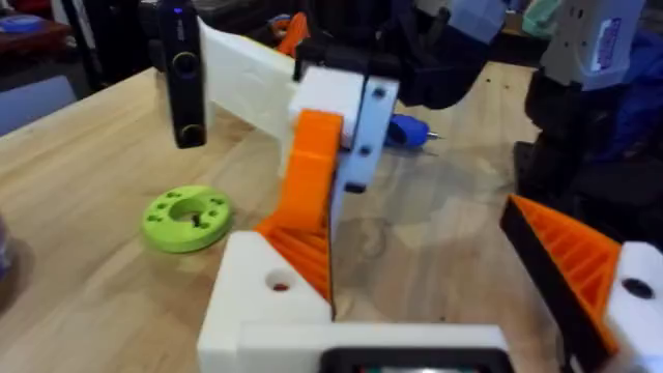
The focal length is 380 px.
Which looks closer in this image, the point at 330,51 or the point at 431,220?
the point at 330,51

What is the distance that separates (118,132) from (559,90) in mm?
574

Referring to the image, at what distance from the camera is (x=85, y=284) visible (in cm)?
34.3

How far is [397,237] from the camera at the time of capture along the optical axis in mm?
407

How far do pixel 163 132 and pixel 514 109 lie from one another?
596 mm

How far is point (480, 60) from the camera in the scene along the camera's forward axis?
30.4cm

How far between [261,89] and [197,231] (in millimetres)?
176

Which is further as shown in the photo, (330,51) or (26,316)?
(26,316)

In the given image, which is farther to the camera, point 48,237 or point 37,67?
point 37,67

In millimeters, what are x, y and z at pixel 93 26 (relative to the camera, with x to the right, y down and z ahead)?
(-1148, -801, 1843)

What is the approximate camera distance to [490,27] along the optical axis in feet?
0.95

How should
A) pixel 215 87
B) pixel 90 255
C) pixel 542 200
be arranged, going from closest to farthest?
pixel 215 87 < pixel 90 255 < pixel 542 200

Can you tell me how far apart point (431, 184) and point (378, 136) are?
10.83 inches

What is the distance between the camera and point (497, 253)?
0.40m

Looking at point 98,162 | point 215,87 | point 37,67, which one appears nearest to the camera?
point 215,87

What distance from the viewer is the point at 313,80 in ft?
0.68

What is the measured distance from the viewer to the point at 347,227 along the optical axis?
0.42 metres

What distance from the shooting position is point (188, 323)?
31.6 centimetres

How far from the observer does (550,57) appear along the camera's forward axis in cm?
37.9

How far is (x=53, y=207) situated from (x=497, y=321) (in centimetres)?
47.5

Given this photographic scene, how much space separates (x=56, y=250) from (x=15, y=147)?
0.804 feet

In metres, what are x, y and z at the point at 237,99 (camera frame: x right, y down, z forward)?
(-0.069, -0.068, 0.286)

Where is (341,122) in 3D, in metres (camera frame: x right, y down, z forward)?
(0.006, -0.031, 0.175)
